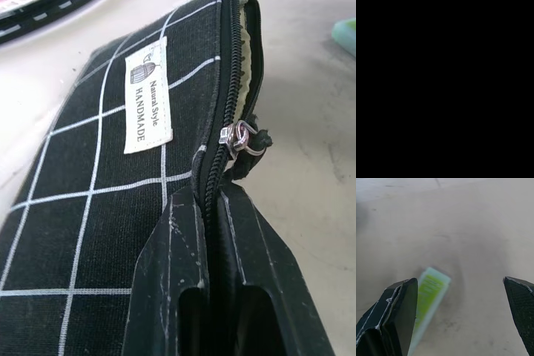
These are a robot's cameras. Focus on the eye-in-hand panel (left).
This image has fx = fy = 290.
the pouch at x=103, y=185 z-depth (m) ... 0.127
greater camera distance (the point at x=205, y=284, the point at x=303, y=224) ... point at x=303, y=224
distant one of the point at x=335, y=227, the point at x=45, y=13 ... point at x=45, y=13
